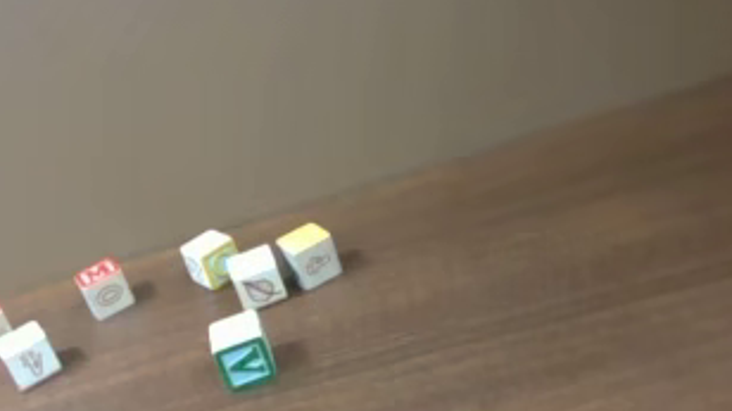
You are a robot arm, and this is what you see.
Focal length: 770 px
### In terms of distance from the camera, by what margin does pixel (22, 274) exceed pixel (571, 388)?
0.26 m

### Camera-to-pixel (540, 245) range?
0.49 m

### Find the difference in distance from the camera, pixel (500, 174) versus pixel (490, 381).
0.20 m

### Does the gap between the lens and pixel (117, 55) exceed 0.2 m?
yes

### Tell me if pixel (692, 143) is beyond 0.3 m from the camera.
yes

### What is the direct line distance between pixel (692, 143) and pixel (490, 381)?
0.28 m

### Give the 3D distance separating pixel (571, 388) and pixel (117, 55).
0.40 m

